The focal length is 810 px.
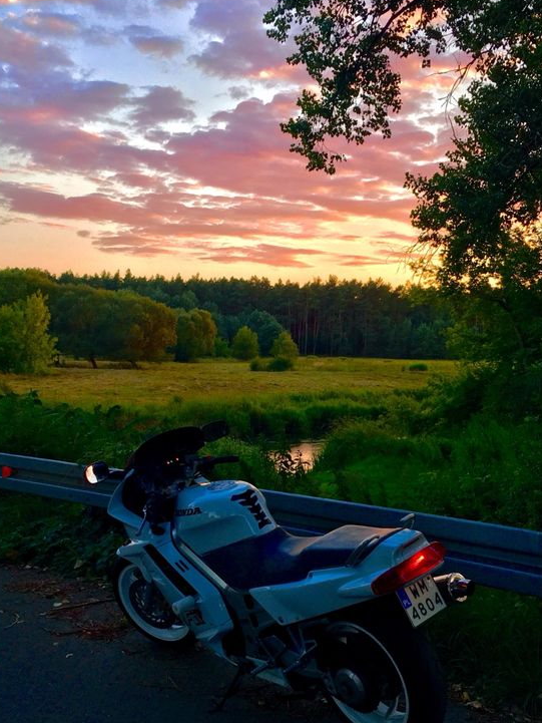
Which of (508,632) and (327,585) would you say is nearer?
(327,585)

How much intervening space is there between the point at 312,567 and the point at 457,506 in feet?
22.2

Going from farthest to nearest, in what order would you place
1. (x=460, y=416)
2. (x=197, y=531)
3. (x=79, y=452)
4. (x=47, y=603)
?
(x=460, y=416)
(x=79, y=452)
(x=47, y=603)
(x=197, y=531)

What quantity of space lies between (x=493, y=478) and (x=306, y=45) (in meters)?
8.72

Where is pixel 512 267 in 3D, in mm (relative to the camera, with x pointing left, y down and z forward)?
(-4624, -1796, 15476)

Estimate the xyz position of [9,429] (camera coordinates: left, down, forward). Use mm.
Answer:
(2778, 728, 8603)

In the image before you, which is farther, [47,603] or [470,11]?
[470,11]

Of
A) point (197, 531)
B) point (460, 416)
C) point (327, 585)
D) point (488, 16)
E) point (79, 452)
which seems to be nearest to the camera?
point (327, 585)

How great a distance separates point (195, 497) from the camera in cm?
421

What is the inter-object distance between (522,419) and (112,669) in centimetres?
1197

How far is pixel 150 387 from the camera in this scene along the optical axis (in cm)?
5756

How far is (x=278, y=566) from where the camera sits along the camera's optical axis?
3.73 meters

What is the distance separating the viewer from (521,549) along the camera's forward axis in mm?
4193

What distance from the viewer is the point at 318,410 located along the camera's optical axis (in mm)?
44463

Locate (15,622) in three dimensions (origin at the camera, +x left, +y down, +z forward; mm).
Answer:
(1640, 1674, 5153)

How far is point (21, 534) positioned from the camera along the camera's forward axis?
23.0 ft

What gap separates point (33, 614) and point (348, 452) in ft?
58.5

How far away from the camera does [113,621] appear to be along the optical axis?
16.9ft

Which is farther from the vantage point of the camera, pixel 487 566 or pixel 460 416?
pixel 460 416

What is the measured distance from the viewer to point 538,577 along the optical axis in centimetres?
410

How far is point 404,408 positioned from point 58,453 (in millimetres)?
16336

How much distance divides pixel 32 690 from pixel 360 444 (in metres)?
19.3

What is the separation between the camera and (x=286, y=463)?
8715mm
